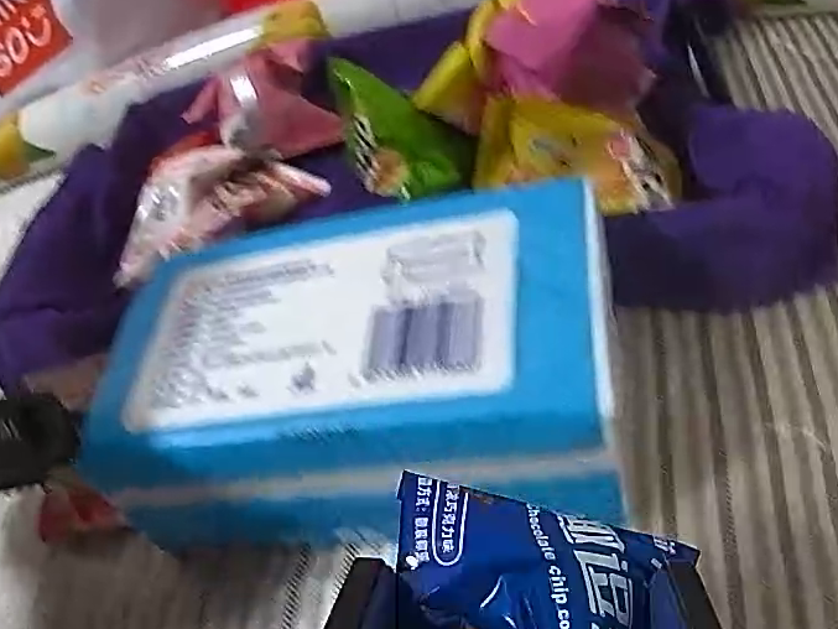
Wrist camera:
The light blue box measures 97 mm across.
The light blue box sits 194 mm from the camera.
